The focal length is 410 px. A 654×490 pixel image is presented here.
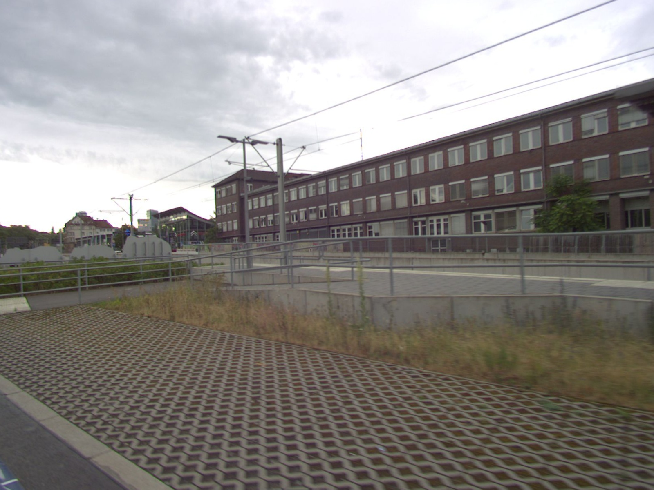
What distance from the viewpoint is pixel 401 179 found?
5291 cm

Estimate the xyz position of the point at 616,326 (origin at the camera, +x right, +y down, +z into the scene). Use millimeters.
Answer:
(3826, 1054, 5683)

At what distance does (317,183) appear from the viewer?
66148 mm

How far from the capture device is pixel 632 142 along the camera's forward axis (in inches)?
1368

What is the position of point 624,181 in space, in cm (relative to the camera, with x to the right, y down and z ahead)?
(2437, -513, 3526)

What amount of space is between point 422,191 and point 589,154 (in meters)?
17.7

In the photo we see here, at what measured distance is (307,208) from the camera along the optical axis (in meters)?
68.3

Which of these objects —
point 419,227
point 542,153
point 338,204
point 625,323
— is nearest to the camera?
point 625,323

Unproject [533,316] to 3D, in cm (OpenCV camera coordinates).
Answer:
(297, 101, 612)

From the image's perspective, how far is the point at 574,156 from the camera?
3798 centimetres

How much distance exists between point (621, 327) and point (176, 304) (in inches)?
296

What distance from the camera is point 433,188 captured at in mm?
49431

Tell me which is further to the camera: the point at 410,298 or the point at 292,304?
the point at 292,304

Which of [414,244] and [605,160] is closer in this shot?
[605,160]

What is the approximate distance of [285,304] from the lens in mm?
7717

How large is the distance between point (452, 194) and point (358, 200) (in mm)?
14956

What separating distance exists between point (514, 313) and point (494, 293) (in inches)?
16.1

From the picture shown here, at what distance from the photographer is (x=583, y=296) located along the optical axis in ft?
19.8

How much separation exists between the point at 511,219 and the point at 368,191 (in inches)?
794

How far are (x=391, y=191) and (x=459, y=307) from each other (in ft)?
161

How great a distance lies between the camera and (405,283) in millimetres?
8431

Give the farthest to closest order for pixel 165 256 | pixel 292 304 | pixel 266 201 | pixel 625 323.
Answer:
1. pixel 266 201
2. pixel 165 256
3. pixel 292 304
4. pixel 625 323

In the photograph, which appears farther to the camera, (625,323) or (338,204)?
(338,204)
